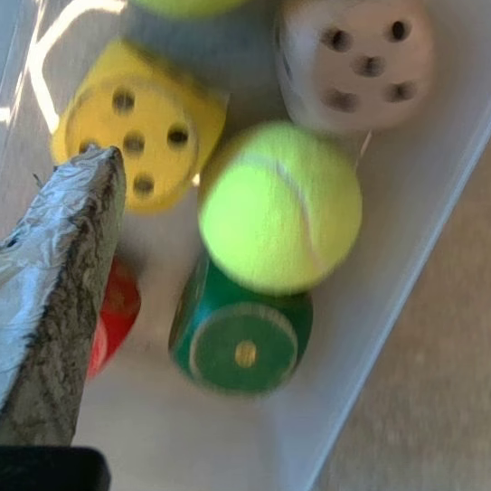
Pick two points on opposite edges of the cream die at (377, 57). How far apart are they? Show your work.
Actual size ≈ 5.9 cm
Edges: (279, 66), (434, 52)
Size in the image = √((434 - 279)² + (66 - 52)²) = 156 px
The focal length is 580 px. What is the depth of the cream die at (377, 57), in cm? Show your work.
Depth = focal length · actual size / size in the image = 580 · 5.9 / 156 = 21.9 cm
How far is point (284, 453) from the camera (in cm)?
29.6
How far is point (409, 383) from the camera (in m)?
0.310
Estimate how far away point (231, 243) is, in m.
0.213
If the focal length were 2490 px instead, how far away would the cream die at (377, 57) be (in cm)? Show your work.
Depth = focal length · actual size / size in the image = 2490 · 5.9 / 156 = 94.2 cm
